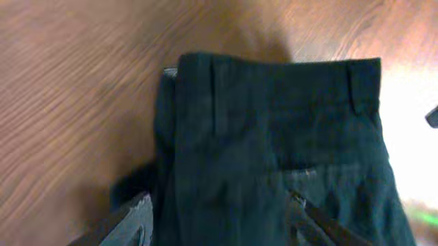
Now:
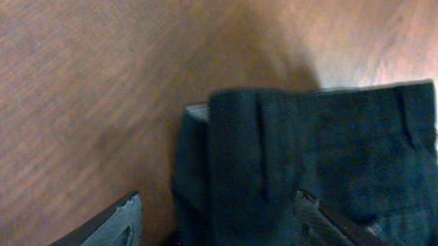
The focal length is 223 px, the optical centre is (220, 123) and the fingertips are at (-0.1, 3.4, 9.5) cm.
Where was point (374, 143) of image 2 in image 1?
[321, 108]
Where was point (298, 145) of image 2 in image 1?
[251, 103]
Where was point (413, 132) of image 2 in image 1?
[357, 102]
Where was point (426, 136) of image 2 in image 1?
[368, 106]
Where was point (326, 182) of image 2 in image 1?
[276, 136]
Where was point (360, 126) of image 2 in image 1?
[310, 94]
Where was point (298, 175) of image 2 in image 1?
[247, 125]
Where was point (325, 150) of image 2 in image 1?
[276, 111]
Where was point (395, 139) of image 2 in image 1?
[341, 106]
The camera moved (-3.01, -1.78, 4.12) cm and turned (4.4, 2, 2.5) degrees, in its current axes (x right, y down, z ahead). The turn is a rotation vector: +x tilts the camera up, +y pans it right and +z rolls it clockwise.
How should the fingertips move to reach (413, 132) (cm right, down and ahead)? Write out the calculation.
Match in image 1: (357, 102)
Lens distortion: small
Corrected for the turn = (357, 102) rotated by (-4.4, -2, -2.5) degrees = (345, 114)
Parallax in x = 345 - 413 = -68 px
Pixels from centre = 345 - 220 = 125 px
Depth = (focal length * move right - pixels from centre * move ahead) / parallax = (223 * (-3.01) - 125 * 4.12) / (-68) = (-671.23 - 515) / (-68) = -1186.23 / (-68) = 17.4 cm
Right of the camera ≈ 15.3 cm
Down from the camera ≈ 0.8 cm
Offset = (right, down, depth) - fingertips = (15.3, 0.8, 17.4) - (-0.1, 3.4, 9.5) = (15.4, -2.6, 7.9) cm
Between the fingers? no
